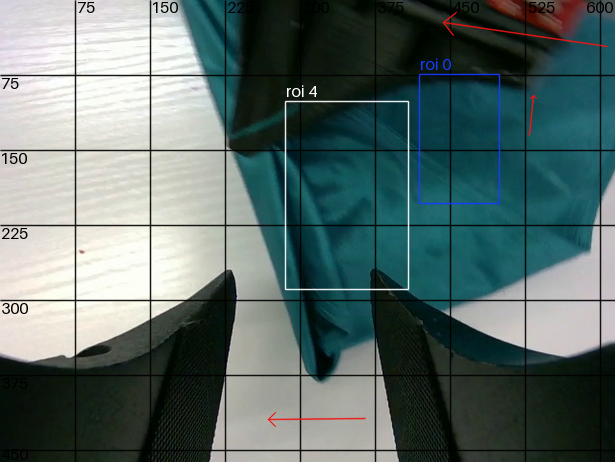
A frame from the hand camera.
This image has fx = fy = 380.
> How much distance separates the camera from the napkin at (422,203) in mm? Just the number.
211
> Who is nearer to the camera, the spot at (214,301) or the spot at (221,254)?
spot at (214,301)
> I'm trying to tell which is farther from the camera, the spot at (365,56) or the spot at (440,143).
spot at (440,143)
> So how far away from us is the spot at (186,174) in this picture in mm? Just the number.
187
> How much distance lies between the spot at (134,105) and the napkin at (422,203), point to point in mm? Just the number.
158
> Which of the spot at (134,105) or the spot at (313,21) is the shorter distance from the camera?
spot at (313,21)
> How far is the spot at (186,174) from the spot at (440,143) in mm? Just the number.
136
